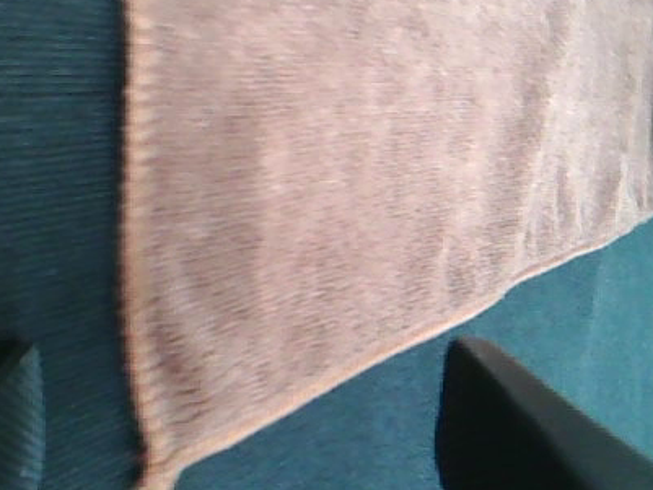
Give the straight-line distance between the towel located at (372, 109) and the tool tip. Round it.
About 9 centimetres straight-line.
